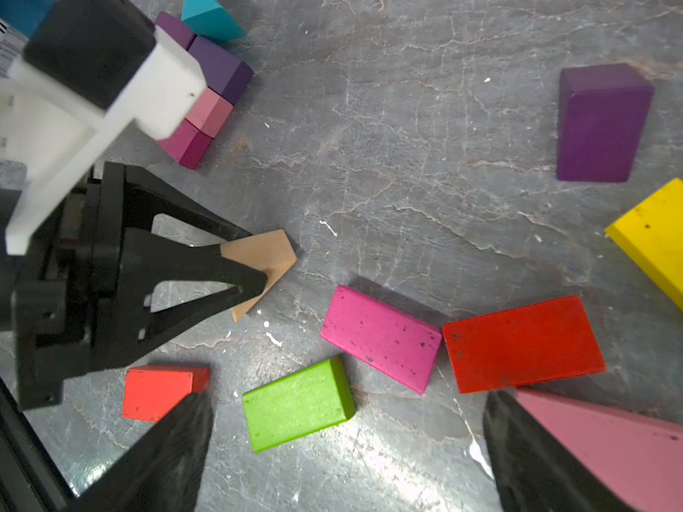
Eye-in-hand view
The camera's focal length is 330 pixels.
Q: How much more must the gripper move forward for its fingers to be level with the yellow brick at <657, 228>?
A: I'd say 6.0 centimeters.
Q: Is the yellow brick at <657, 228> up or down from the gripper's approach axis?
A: In the tool frame, pointing straight at the yellow brick at <657, 228> requires the gripper to move up.
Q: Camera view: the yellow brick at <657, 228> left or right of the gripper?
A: Easy: right.
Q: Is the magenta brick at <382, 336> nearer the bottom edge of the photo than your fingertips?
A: Nope.
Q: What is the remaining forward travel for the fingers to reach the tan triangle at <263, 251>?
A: Still 11.3 centimeters.
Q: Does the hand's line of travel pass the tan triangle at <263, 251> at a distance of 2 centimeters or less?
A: nope
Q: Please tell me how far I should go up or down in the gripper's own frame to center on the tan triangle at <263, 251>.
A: The gripper's vertical error to the tan triangle at <263, 251>, expressed in its own frame, is 2.1 centimeters down.
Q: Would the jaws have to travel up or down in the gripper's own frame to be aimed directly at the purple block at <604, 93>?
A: For pointing at the purple block at <604, 93>, the required vertical shift in the end effector's frame is up.
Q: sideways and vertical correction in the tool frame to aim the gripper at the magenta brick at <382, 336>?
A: It's 1.7 centimeters right and 3.8 centimeters down in the gripper's frame.
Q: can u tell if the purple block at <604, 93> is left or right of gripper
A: Right, I think.
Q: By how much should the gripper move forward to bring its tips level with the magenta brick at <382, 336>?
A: That'd be 6.5 centimeters.
